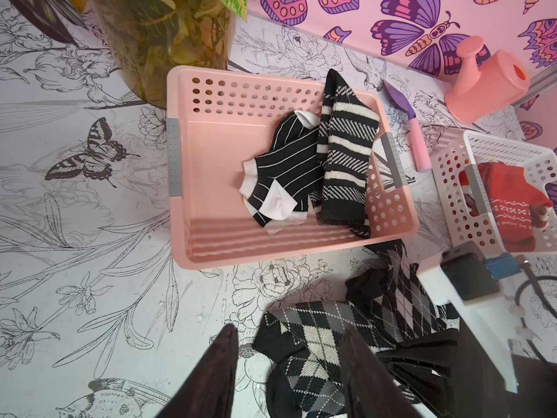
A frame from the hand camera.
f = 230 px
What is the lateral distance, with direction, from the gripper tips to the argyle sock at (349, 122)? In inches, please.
3.3 in to the right
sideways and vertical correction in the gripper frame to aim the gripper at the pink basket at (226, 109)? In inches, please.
3.5 in to the left, 2.0 in up
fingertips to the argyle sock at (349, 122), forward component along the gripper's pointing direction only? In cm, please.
roughly 28.5 cm
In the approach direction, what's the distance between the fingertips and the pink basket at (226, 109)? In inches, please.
roughly 11.1 in
